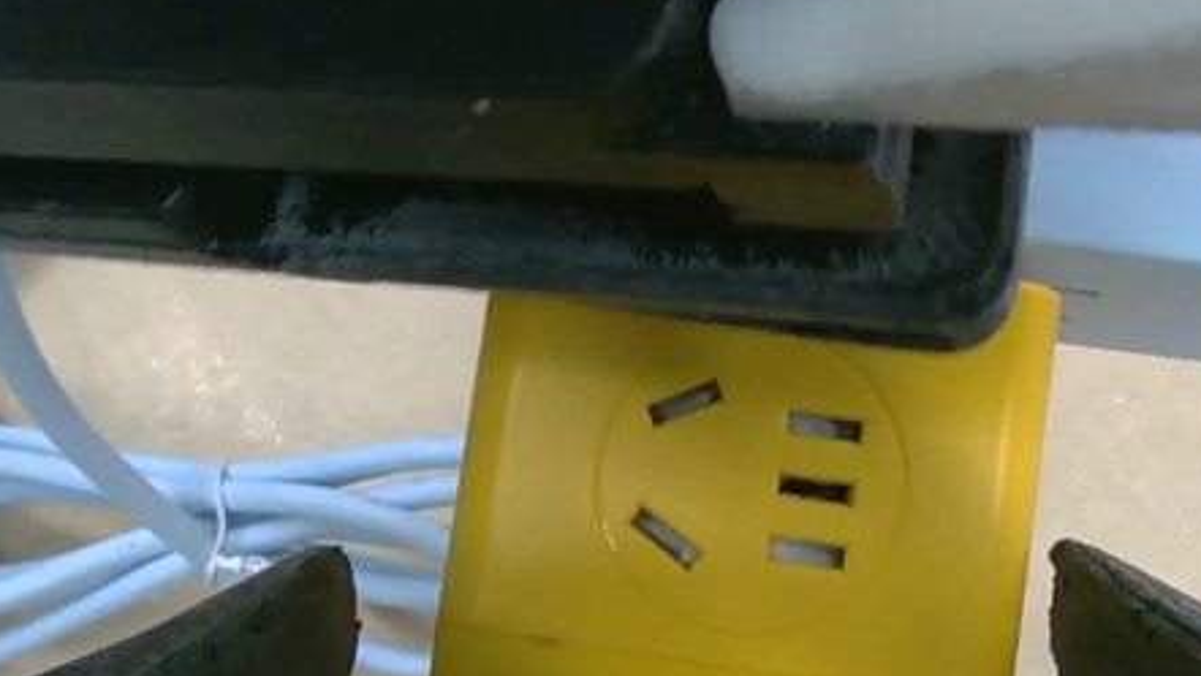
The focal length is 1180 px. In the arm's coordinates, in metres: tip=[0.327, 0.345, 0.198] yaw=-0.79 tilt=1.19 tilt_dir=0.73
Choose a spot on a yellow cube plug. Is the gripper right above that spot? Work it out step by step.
Yellow cube plug: pixel (732, 606)
Spot straight below the gripper: (702, 580)
Gap right in the picture ≈ -0.001 m
Gap up in the picture ≈ -0.010 m
Picture right, in the arm's axes = (cos(yaw), sin(yaw)) = (cos(-0.79), sin(-0.79)) = (0.704, -0.710)
Picture up, in the arm's axes = (-sin(yaw), cos(yaw)) = (0.710, 0.704)
Move = gap right × picture right + gap up × picture up = -0.001 × (0.704, -0.710) + (-0.010) × (0.710, 0.704) = (-0.008, -0.006) m
Target = tip + move = (0.327, 0.345) + (-0.008, -0.006) = (0.319, 0.339) m
Length of the move = √((-0.008)² + (-0.006)²) = 0.010 m
Lined up (within 0.02 m)? 0.010 < 0.02, so yes
